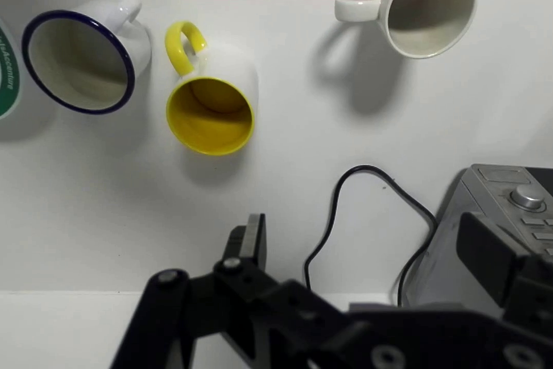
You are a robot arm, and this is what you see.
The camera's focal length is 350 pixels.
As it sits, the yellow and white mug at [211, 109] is 97 mm tall.
